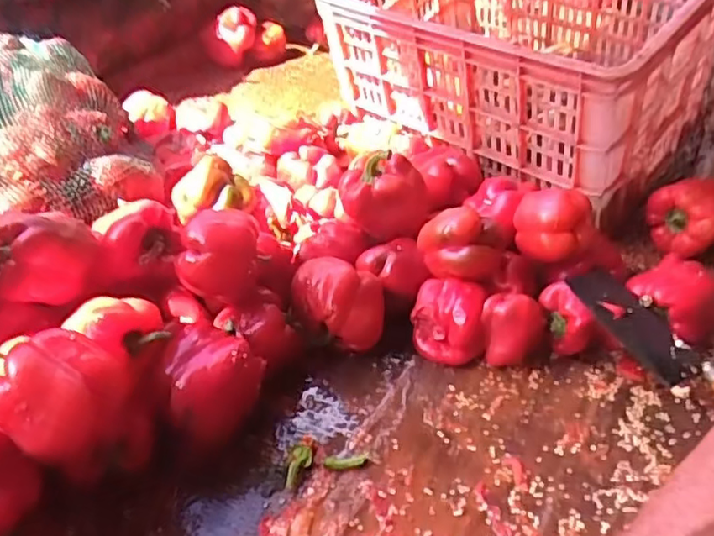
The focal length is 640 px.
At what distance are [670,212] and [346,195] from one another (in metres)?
0.45

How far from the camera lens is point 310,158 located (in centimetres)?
97.1

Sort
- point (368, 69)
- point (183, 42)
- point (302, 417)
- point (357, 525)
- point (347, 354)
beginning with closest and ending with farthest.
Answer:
point (357, 525) < point (302, 417) < point (347, 354) < point (368, 69) < point (183, 42)

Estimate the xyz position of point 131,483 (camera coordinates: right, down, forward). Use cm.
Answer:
(-21.6, 20.7, 61.0)

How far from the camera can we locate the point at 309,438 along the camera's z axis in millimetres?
647

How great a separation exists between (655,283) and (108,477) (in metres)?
0.61

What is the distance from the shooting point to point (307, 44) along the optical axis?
142.8cm

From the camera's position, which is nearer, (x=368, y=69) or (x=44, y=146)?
(x=44, y=146)

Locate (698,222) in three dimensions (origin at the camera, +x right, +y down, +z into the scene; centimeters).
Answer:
(45.3, -6.1, 84.3)

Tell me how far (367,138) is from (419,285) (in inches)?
15.83

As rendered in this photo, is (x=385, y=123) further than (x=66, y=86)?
Yes

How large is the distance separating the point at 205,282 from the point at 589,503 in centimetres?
42.6

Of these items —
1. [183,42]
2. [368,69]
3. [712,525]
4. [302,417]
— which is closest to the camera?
[712,525]

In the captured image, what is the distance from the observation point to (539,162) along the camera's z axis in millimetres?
871

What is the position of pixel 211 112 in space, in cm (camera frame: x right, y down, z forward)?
(-25.7, -27.3, 112.2)

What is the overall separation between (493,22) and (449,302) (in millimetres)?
819

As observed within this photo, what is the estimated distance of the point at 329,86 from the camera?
138.4 cm

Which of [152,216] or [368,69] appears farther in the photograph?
[368,69]

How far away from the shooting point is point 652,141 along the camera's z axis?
35.26 inches

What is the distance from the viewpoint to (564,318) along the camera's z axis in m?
0.71

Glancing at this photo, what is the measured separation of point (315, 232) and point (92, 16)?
69.4cm

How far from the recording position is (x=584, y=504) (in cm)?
59.0

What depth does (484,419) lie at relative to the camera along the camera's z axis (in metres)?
0.67
